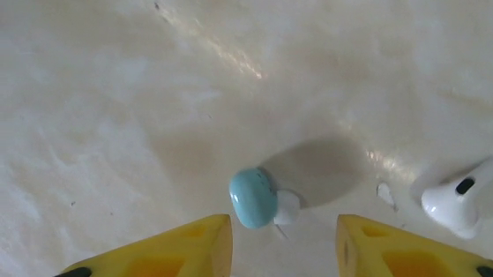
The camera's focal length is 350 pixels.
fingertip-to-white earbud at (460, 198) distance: 6 centimeters
